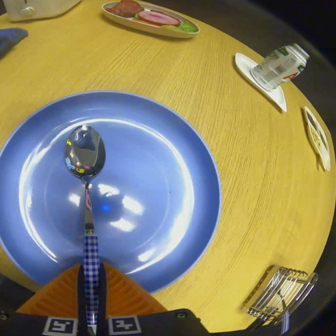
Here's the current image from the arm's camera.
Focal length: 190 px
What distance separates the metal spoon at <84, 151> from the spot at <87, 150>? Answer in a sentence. The spot at <87, 150> lies at a distance from the metal spoon at <84, 151> of about 0.3 cm.
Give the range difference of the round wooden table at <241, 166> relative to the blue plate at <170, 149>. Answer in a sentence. Depth-wise, the round wooden table at <241, 166> exceeds the blue plate at <170, 149> by 4.7 cm.
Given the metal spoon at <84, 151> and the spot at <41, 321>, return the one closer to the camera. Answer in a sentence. Of the spot at <41, 321> and the metal spoon at <84, 151>, the one nearer the lens is the spot at <41, 321>.
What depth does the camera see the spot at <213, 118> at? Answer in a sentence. Measured from the camera, the spot at <213, 118> is 24.1 cm away.
